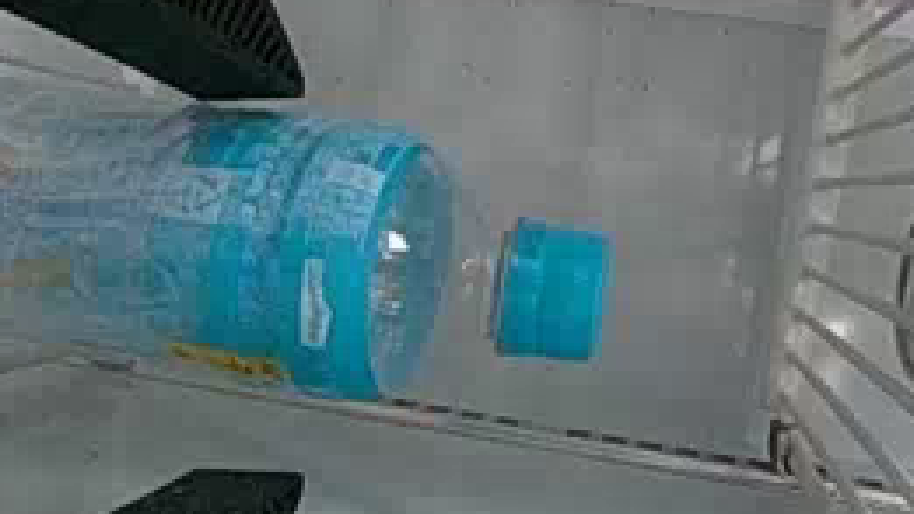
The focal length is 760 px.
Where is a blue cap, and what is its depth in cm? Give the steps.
Location: (558, 260)
Edges: (544, 353), (562, 228)
Apparent size = √((562 - 544)² + (353 - 228)²) = 126 px
Physical size ≈ 2.7 cm
Distance = focal length · physical size / apparent size = 760 · 2.7 / 126 = 16.3 cm
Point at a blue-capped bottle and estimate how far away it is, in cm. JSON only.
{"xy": [264, 243], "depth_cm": 14.7}
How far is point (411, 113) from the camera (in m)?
0.322
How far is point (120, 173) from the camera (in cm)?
15.4
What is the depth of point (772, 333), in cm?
31.2
